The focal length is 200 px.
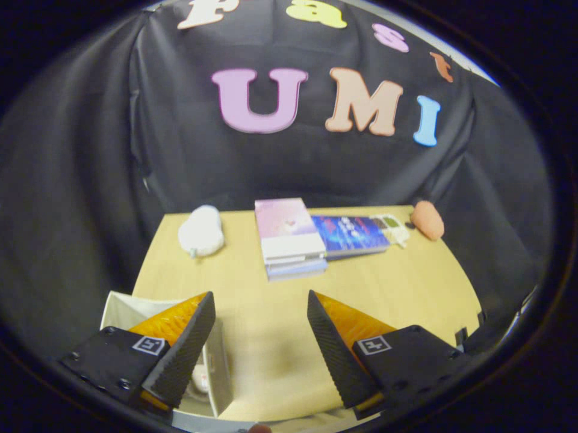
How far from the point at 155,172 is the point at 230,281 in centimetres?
61.0

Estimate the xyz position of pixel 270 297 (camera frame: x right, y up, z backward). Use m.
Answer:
(-0.041, -0.230, -0.447)

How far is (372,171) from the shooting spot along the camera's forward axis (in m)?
0.834

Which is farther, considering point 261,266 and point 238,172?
point 238,172

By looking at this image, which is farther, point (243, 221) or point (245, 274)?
point (243, 221)

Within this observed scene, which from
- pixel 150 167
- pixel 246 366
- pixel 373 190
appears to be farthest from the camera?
pixel 373 190

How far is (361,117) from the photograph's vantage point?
2.155ft

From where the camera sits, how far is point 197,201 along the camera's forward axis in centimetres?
80.0

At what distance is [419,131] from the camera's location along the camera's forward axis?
711mm

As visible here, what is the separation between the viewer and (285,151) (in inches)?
28.63

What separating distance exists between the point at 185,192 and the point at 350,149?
73.0cm

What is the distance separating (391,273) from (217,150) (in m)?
0.782

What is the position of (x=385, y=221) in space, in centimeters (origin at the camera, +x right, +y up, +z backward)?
(40.5, -2.0, -75.6)

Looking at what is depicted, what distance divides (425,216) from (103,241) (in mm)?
1251

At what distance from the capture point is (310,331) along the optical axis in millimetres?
371

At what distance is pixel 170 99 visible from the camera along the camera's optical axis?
0.495m

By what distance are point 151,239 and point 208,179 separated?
418 mm

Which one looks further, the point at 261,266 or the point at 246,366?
the point at 261,266

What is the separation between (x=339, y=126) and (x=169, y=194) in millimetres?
783

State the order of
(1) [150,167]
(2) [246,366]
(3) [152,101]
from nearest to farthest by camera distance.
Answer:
(2) [246,366], (3) [152,101], (1) [150,167]

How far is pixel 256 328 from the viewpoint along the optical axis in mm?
366

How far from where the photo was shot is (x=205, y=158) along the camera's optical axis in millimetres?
689

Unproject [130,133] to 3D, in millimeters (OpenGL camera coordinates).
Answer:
(-591, 384, -509)
